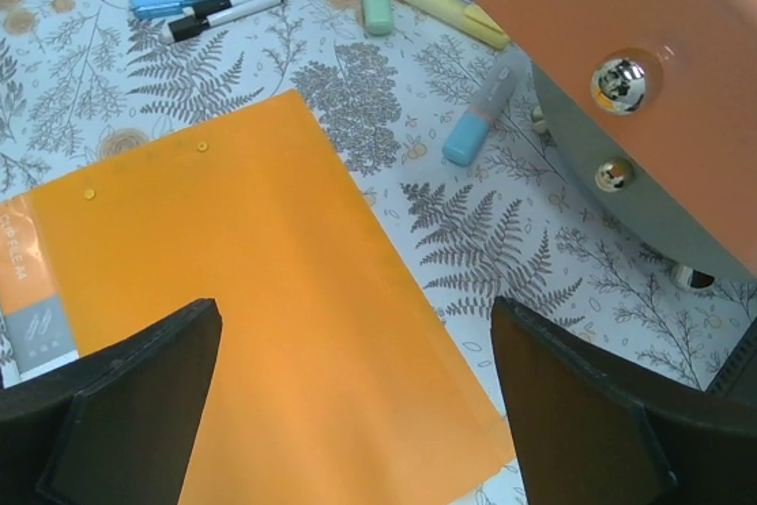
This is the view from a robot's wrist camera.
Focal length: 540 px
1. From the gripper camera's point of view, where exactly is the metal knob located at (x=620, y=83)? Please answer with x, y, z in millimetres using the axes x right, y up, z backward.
(91, 55, -184)
